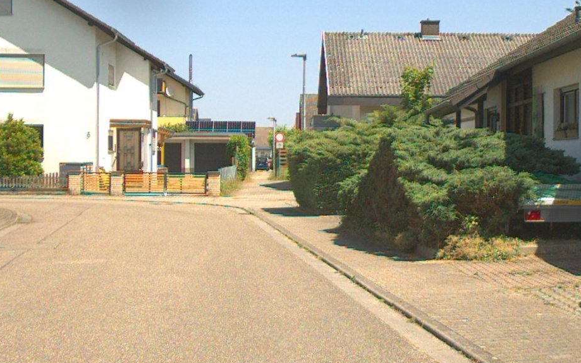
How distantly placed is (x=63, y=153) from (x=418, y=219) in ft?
93.1

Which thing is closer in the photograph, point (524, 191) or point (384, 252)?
point (524, 191)

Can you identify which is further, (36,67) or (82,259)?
(36,67)

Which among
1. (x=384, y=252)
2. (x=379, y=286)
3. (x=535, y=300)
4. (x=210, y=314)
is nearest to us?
(x=210, y=314)

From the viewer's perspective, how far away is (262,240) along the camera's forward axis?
748 inches

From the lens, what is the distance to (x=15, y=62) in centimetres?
4235

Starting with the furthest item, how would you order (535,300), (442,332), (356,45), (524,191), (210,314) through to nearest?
(356,45) > (524,191) > (535,300) > (210,314) > (442,332)

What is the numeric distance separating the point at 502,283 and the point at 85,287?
16.3 feet

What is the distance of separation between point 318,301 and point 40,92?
109ft

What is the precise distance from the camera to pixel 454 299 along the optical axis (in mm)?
11054

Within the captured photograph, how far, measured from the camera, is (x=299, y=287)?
40.3ft

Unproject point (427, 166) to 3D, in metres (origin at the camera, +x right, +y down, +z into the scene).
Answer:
(2.20, -0.22, 16.36)

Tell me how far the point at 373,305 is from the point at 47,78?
1325 inches

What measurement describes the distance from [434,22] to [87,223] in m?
28.6

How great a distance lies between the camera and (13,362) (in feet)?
25.6

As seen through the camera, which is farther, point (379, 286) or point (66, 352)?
point (379, 286)

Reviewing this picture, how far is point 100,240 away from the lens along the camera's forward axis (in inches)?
750

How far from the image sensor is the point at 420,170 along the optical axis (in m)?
16.4

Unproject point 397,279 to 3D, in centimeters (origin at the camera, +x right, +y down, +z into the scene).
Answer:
(137, 119, 1299)

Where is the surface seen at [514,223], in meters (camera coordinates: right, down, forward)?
(3.61, 0.65, 16.39)

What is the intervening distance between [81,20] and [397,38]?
15222 mm

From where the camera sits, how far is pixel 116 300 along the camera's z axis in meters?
11.0

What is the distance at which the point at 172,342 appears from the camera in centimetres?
856
